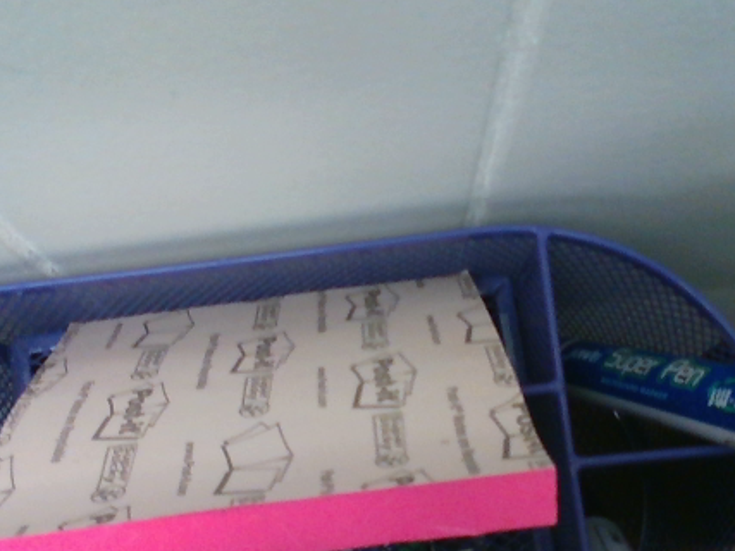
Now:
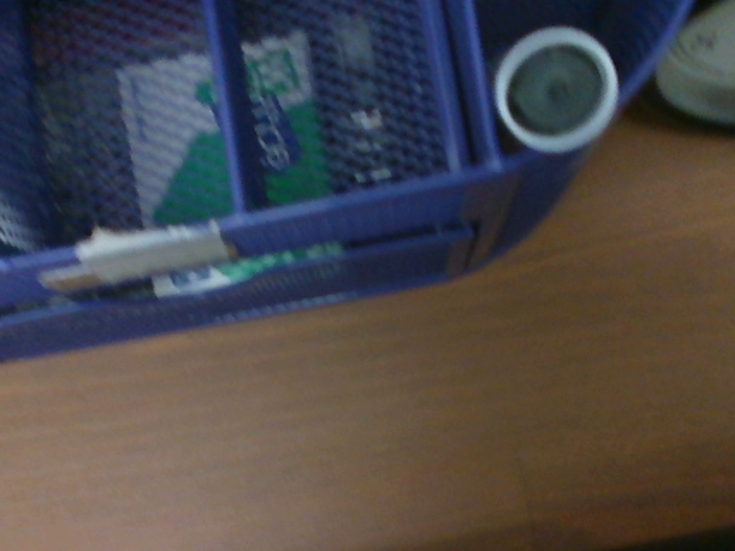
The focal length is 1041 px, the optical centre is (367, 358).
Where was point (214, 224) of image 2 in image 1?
out of view
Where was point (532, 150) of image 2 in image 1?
out of view
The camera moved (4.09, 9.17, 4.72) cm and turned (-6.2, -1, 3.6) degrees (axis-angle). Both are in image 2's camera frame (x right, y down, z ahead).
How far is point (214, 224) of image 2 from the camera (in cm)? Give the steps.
In image 1: out of view, so can't triangulate
Depth ≈ 20.2 cm
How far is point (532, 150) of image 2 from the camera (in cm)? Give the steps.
In image 1: out of view, so can't triangulate
Depth ≈ 18.9 cm
